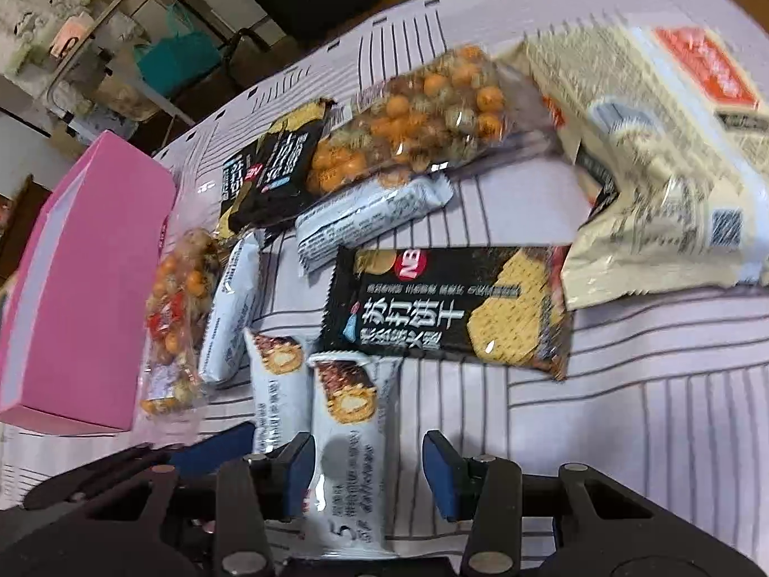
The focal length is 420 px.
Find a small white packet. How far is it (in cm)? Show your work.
Pixel: (237, 289)
Endpoints: (212, 302), (252, 312)
Size in pixels = √((252 - 212)² + (312 - 302)²) = 41 px
Physical size ≈ 2.5 cm
Distance from the camera = focal length · physical size / size in pixels = 420 · 2.5 / 41 = 25.6 cm
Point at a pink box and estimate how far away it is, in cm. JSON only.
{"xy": [71, 337], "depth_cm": 28.1}
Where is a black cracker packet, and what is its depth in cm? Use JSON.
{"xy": [274, 195], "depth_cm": 24.4}
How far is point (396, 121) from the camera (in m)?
0.21
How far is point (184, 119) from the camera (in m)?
1.18
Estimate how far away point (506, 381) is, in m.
0.17
